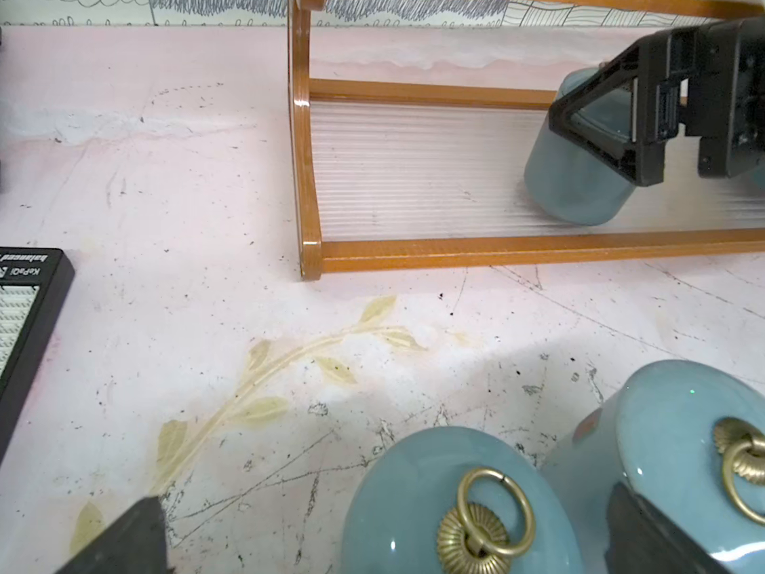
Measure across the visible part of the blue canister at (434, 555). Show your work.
Real size ≈ 7.3 cm
Opposite edges: (340, 555), (579, 555)
Apparent size = 579 − 340 = 239 px
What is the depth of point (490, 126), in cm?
41.8
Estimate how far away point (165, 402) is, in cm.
22.9
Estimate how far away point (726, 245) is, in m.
0.334
